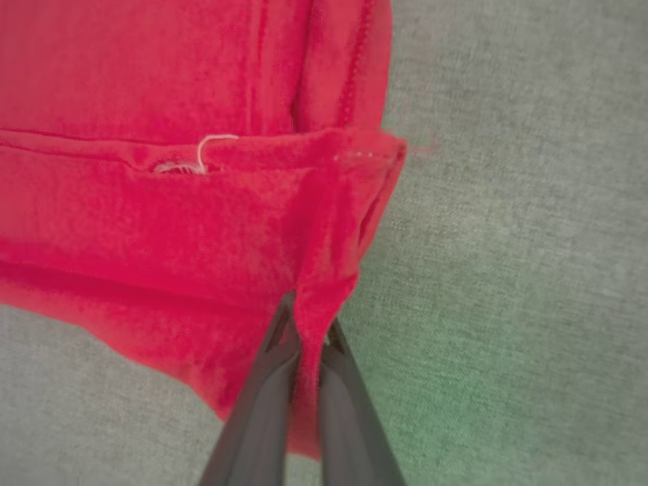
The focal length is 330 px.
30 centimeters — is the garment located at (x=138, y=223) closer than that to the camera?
Yes.
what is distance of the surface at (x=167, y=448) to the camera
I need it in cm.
11.4 centimeters.
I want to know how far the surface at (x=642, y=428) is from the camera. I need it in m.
0.099 meters.
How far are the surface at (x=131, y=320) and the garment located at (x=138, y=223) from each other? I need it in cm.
3.3 centimeters.
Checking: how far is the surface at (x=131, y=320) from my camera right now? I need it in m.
0.107 meters.
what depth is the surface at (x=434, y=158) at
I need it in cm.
10.6 centimeters.
